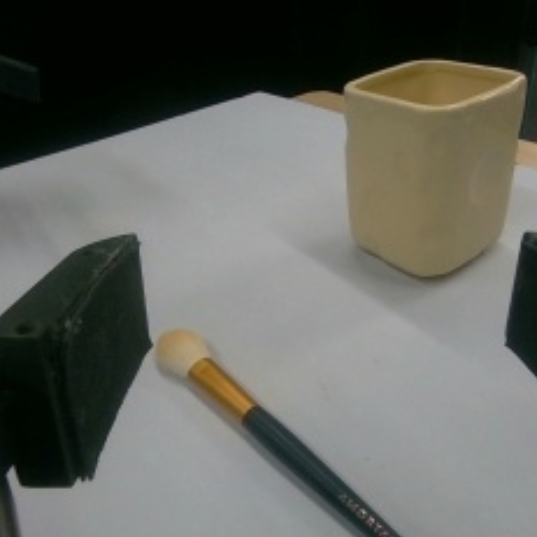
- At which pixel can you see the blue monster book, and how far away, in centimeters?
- no blue monster book visible
- Locate the makeup brush with one point.
- [277, 445]
- At what distance from the camera does the cream square cup near [431, 166] appear?
- around 27 centimetres
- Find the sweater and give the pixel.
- no sweater in this image
